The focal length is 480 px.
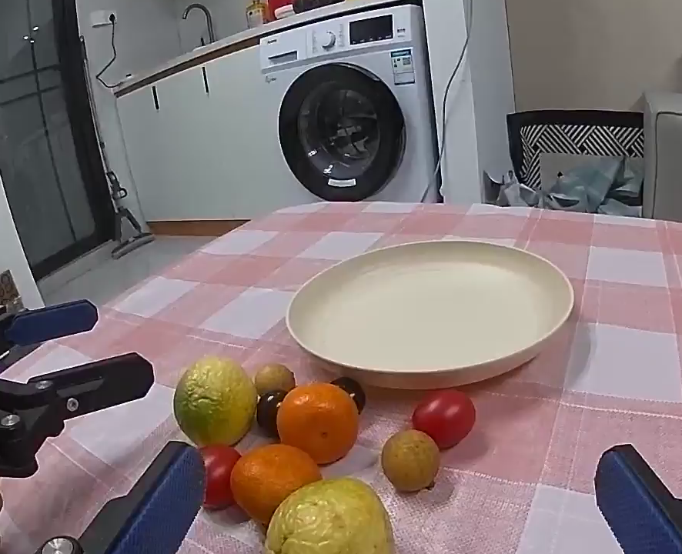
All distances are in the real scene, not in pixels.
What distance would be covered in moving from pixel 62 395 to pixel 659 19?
1.901m

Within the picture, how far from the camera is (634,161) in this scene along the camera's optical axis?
1491mm

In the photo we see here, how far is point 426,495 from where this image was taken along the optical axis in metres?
0.194

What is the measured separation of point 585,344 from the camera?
27.3 centimetres

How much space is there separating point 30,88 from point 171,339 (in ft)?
7.613

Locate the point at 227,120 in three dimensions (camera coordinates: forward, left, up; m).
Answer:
(1.867, 0.485, 0.657)

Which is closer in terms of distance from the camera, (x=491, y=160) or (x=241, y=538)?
(x=241, y=538)

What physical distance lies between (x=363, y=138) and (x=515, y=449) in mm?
1553

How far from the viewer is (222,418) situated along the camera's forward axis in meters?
0.232

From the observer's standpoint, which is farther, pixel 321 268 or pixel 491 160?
pixel 491 160

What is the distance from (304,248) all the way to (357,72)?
103.7 centimetres

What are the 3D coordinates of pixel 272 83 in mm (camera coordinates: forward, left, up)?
(1568, 257, 686)

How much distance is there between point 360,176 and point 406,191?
15.3 centimetres

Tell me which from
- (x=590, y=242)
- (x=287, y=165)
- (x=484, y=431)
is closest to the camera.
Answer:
(x=484, y=431)

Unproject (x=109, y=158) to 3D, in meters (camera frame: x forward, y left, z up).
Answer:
(2.273, 1.255, 0.654)

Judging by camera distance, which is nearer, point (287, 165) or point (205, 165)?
point (287, 165)

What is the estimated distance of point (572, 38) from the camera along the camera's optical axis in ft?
4.764

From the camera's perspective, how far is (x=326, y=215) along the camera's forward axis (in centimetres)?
63.3

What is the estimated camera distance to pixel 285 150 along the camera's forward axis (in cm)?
161.9

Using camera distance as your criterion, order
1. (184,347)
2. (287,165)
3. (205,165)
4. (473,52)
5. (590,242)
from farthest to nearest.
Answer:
(205,165) > (287,165) > (473,52) > (590,242) > (184,347)

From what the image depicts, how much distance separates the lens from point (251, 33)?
159.8cm

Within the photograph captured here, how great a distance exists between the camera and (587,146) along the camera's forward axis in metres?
1.574

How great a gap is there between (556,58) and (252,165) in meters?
1.271
